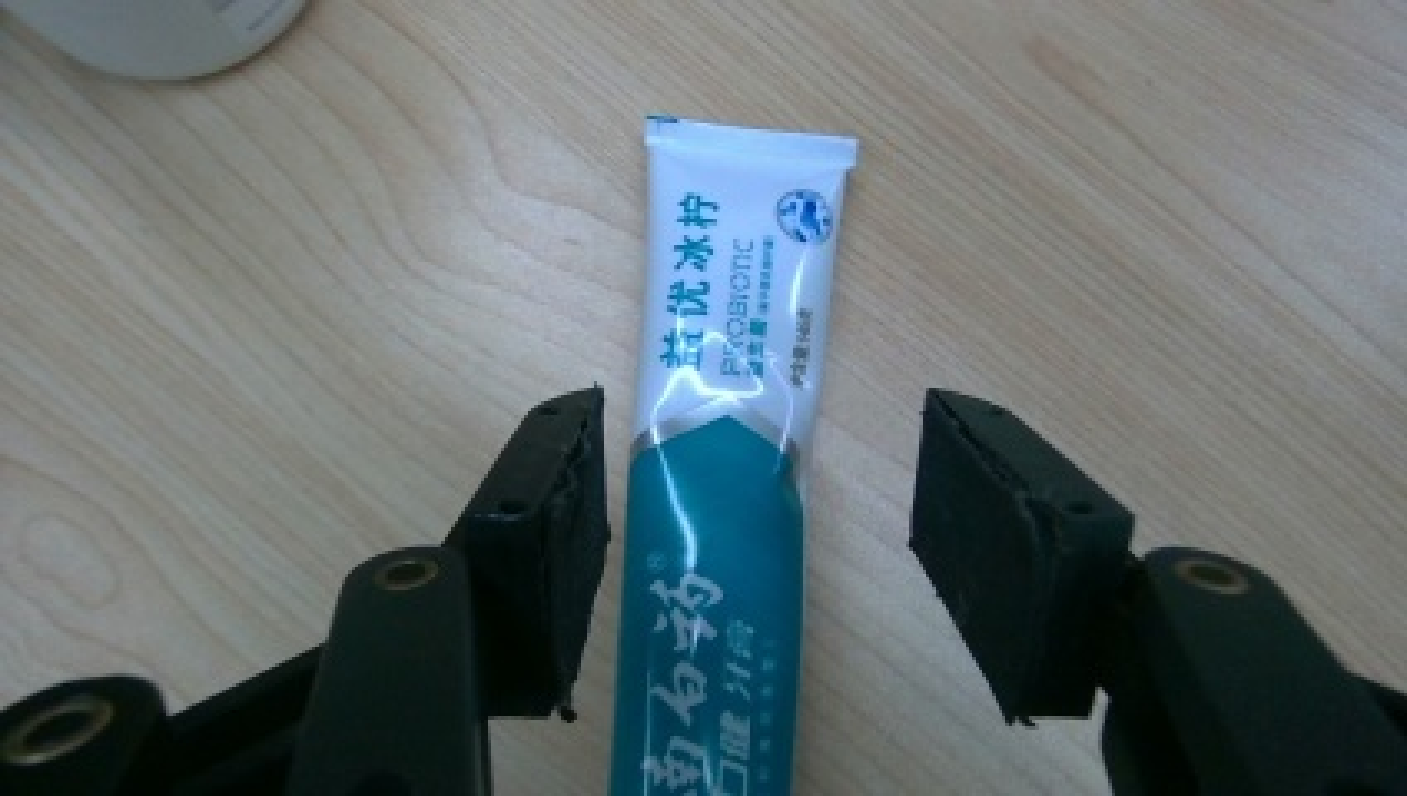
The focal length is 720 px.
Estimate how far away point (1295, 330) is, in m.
0.158
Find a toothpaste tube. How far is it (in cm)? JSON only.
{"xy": [744, 184], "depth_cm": 14.9}
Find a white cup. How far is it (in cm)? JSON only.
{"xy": [157, 41], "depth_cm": 15.0}
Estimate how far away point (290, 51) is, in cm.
16.9
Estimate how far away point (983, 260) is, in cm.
16.1
